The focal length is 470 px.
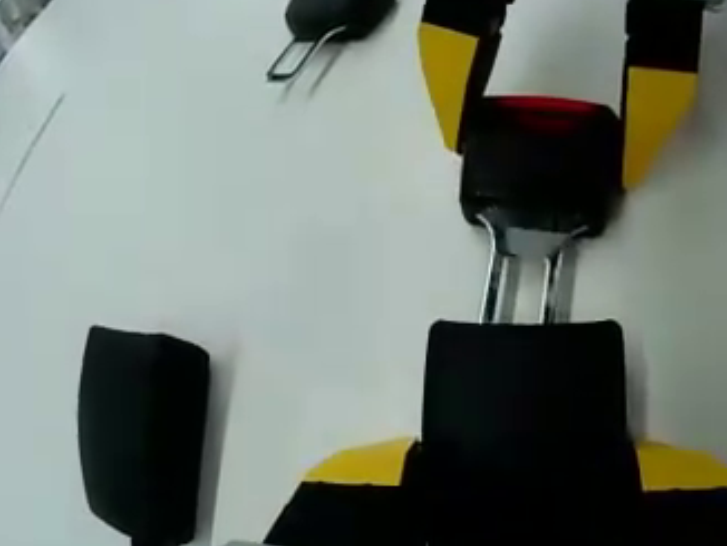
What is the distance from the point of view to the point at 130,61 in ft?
1.03

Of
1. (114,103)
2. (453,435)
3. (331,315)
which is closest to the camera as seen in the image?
(453,435)

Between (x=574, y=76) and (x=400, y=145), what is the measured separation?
0.08 m

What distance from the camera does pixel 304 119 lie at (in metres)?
0.21

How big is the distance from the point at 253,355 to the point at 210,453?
4.0 centimetres

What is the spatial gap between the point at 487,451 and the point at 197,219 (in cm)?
15.9

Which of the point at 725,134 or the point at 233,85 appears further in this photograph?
the point at 233,85

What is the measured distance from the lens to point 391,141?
0.18 m

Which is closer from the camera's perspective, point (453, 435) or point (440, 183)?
point (453, 435)

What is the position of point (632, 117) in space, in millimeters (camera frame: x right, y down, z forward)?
(79, -47, 119)

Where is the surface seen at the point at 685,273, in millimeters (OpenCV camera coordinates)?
(98, 2, 122)

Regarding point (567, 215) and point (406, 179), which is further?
point (406, 179)

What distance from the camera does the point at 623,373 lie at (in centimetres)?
9.4

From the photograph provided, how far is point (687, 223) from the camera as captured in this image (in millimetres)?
127

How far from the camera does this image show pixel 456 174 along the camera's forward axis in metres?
0.17

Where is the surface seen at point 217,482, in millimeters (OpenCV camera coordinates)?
(-56, 72, 150)

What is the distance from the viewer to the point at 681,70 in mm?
102

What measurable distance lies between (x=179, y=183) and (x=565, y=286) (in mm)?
180

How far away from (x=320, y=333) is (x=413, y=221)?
1.98 inches

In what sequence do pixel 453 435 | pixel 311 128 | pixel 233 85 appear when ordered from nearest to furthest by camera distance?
pixel 453 435, pixel 311 128, pixel 233 85

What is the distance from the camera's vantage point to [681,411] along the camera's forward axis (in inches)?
4.24

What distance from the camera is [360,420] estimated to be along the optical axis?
0.466 feet

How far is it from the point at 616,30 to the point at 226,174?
192 millimetres
